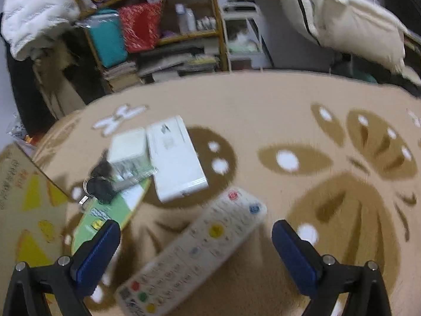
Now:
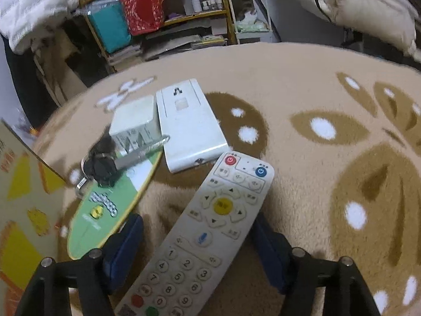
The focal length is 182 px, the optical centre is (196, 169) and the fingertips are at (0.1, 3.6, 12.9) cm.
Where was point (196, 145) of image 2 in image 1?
[180, 180]
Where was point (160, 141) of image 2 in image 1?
[149, 171]
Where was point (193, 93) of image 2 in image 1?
[179, 132]
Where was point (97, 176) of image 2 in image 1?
[97, 195]
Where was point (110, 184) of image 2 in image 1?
[108, 202]
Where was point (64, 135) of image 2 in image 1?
[64, 153]
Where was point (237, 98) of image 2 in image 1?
[215, 133]
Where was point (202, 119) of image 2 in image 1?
[185, 157]
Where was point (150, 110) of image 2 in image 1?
[141, 143]
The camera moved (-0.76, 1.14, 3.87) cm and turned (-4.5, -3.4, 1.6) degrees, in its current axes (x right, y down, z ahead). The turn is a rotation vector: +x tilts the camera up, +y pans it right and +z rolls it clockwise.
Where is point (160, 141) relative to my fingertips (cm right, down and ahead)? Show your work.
Same point in image 1: (149, 171)
Lens distortion: too large to triangulate
Depth by eye ≈ 14.6 cm
Right of the camera = (x − centre x) × depth ÷ focal length = (160 − 196) × 14.6 ÷ 182 = -2.9 cm
Down from the camera = (y − centre y) × depth ÷ focal length = (141 − 169) × 14.6 ÷ 182 = -2.2 cm
Offset = (right, down, depth) − fingertips = (-2.9, -2.2, 14.6) − (0.1, 3.6, 12.9) = (-3.0, -5.8, 1.7) cm
Between the fingers? no
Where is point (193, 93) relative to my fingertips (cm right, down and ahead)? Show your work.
Same point in image 1: (179, 132)
Lens distortion: too large to triangulate
Depth by eye ≈ 17.4 cm
Right of the camera ≈ -0.3 cm
Down from the camera ≈ -7.6 cm
Offset = (right, down, depth) − fingertips = (-0.3, -7.6, 17.4) − (0.1, 3.6, 12.9) = (-0.4, -11.2, 4.5) cm
Between the fingers? no
